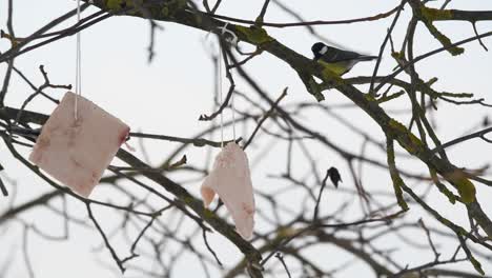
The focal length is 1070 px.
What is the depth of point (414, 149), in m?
1.260
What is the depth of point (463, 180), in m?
1.258
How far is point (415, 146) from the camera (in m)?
1.261
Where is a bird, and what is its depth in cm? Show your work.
Pixel: (337, 58)
Opposite edges: (312, 52), (376, 58)
Size in pixels = sqrt((376 - 312)**2 + (58 - 52)**2) = 64 px
Physical size ~ 13.0 cm
Depth = focal length * physical size / size in pixels = 1070 * 13.0 / 64 = 217.3 cm
